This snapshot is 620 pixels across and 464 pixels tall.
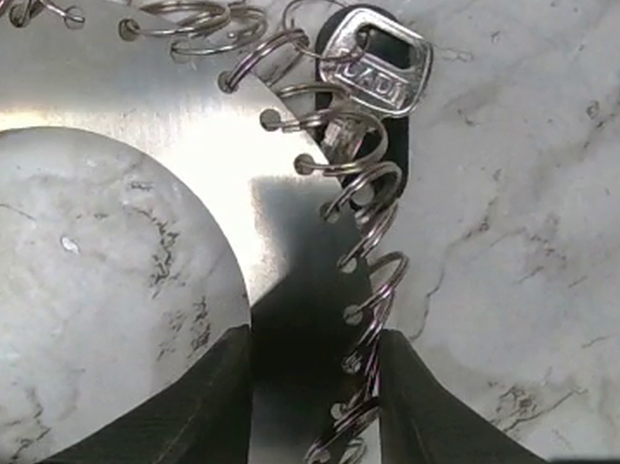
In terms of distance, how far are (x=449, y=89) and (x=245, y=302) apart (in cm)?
7.1

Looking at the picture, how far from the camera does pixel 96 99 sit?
0.493 ft

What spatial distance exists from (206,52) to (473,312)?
0.089 metres

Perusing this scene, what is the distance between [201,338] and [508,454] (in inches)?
3.92

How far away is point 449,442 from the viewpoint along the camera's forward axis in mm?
83

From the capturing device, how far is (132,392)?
16.7 centimetres

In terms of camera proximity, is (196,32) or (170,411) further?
(196,32)

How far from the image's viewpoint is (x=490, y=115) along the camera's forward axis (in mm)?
163

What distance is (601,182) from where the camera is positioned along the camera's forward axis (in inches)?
6.56

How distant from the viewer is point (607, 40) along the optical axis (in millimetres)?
162

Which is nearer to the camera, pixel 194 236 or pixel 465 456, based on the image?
pixel 465 456

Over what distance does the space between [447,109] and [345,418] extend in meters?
0.077

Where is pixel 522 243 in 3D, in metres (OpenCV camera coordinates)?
(0.053, 0.003, 0.168)

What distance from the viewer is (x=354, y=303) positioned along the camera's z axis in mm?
157

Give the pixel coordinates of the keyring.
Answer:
[47, 70]

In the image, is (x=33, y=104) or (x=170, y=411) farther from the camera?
(x=33, y=104)

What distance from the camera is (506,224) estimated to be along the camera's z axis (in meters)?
0.167

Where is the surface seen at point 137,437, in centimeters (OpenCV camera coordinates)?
(-2.2, 2.6, 8.7)
